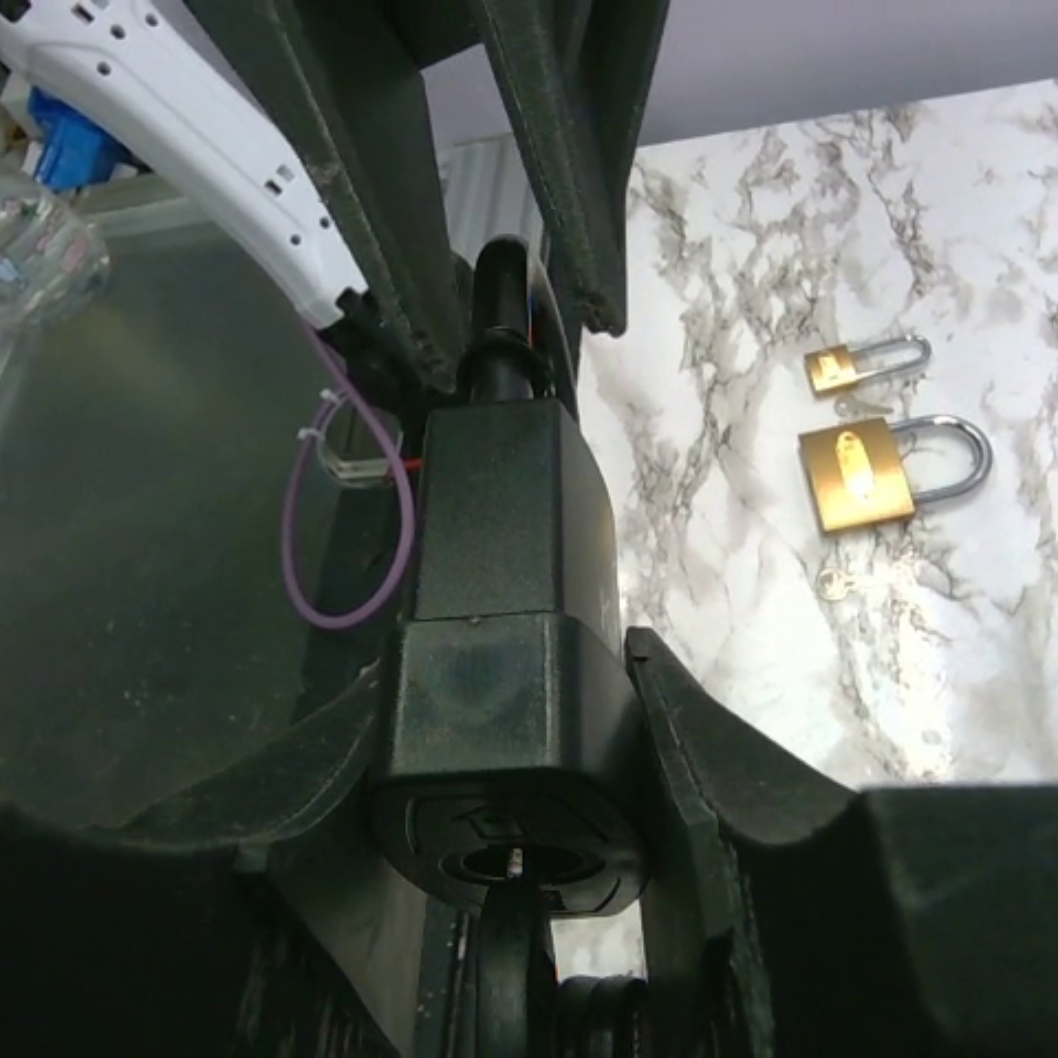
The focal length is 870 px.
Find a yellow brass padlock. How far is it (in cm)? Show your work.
Position in the image: (851, 461)
Opposite edges: (810, 483), (990, 449)
Size in the image = sqrt((990 - 810)**2 + (483 - 449)**2) = 183 px
Real size ~ 10.4 cm
Depth = focal length * real size / size in the image = 870 * 10.4 / 183 = 49.4 cm
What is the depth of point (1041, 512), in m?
0.47
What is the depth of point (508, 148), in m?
0.73
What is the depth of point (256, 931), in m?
0.06
